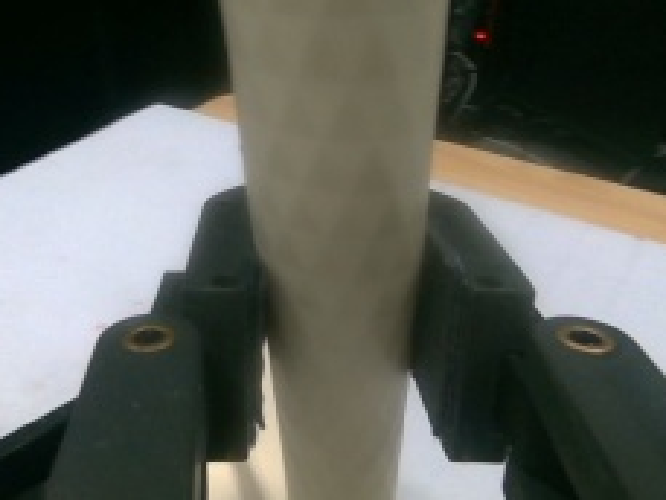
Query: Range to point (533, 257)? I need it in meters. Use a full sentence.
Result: The z-distance from the camera to point (533, 257) is 0.371 meters.
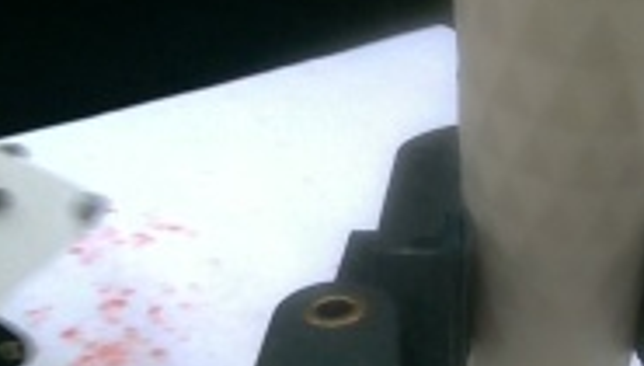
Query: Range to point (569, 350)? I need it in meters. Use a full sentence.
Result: The z-distance from the camera to point (569, 350) is 0.085 meters.
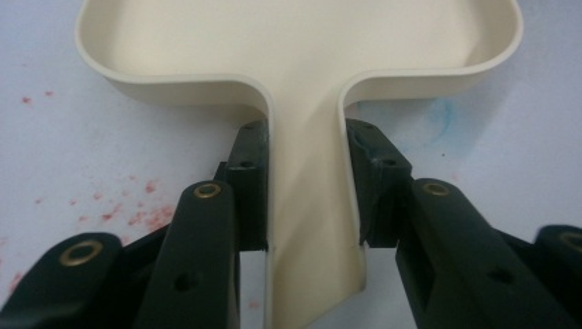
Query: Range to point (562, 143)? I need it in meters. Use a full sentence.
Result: The z-distance from the camera to point (562, 143) is 0.142 meters.
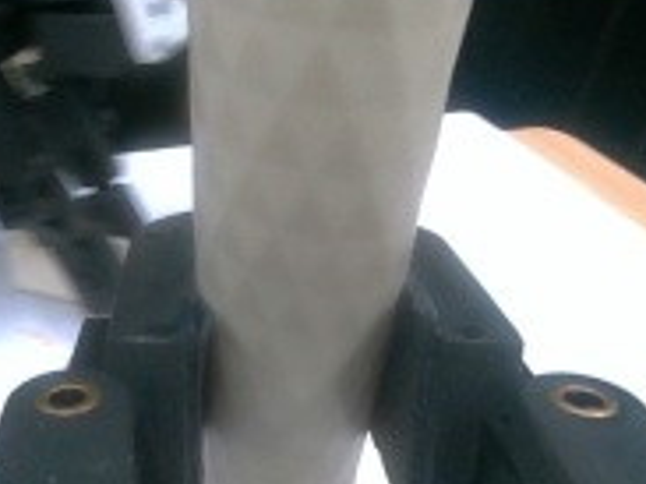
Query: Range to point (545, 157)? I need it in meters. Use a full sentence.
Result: The z-distance from the camera to point (545, 157) is 0.569 meters.
